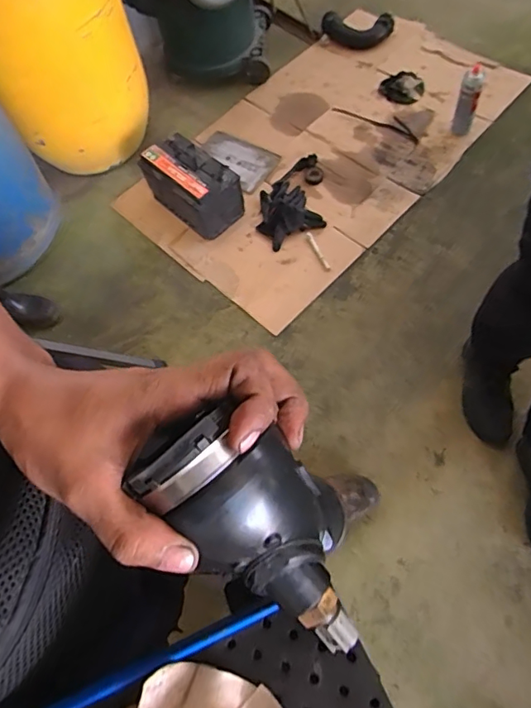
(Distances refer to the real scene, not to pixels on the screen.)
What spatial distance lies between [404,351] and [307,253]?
43.1 centimetres

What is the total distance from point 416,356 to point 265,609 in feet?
3.895

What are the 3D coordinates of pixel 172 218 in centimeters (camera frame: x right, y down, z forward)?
(-30.9, -44.8, 165.7)

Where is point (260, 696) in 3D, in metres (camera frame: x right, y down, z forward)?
(-0.002, 0.177, 0.258)

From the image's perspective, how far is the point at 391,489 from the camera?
49.47 inches

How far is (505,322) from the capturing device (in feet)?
3.122

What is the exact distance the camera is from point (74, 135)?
1561 millimetres

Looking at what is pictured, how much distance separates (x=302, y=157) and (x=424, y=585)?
1325 mm

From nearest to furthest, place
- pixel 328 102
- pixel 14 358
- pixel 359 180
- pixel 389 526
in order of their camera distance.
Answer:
1. pixel 14 358
2. pixel 389 526
3. pixel 359 180
4. pixel 328 102

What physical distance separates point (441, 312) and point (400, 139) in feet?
2.283

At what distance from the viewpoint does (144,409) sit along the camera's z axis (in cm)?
24.3

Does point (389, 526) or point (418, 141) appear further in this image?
point (418, 141)

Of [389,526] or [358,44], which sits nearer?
[389,526]

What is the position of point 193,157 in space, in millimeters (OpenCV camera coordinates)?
(-216, -592, 1506)

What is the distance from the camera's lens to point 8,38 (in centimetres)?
129.9

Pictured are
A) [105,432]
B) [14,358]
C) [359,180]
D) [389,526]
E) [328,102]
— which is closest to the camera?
[105,432]

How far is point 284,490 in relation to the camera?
25.8 cm

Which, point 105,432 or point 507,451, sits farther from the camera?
point 507,451

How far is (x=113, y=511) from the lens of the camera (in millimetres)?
229

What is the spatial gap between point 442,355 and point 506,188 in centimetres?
68.1

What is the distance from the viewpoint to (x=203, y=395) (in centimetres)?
24.4

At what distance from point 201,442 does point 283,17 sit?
223.2 centimetres

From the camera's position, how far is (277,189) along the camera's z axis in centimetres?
162.2
